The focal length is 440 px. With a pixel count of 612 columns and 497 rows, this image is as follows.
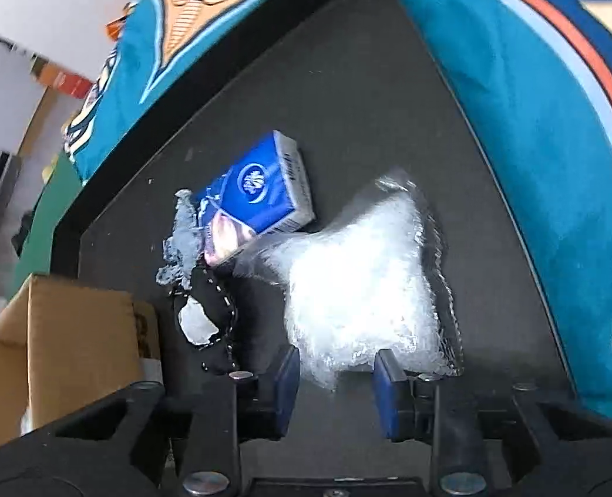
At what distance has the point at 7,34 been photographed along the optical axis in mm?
1007

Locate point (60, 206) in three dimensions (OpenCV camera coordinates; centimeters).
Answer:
(-31.2, -5.3, 49.1)

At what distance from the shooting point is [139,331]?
0.272m

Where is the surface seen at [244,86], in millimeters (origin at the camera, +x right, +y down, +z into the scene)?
(-43, -111, 284)

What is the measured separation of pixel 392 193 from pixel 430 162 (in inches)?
0.87

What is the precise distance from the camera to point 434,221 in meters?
0.176

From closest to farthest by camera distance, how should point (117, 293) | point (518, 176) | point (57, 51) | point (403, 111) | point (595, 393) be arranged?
point (595, 393)
point (518, 176)
point (403, 111)
point (117, 293)
point (57, 51)

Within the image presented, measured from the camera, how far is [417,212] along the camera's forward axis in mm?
178

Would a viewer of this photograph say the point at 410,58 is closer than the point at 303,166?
Yes

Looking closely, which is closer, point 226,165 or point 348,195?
point 348,195

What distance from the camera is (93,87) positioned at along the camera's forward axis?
51.1 centimetres

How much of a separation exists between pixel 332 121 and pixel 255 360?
0.133 m

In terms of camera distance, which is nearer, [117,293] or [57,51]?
[117,293]

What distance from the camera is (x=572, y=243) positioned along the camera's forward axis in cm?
14.1

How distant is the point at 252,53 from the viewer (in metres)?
0.276

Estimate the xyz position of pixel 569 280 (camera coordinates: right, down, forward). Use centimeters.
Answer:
(9.7, 1.2, 14.0)

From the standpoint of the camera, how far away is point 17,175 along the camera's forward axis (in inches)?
92.85

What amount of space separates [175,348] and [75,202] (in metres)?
0.210

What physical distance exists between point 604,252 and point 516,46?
0.098 meters

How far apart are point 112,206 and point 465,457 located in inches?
15.64

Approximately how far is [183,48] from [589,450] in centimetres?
41.7

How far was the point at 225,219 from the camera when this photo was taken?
0.231 meters

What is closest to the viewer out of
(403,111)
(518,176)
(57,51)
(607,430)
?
(607,430)
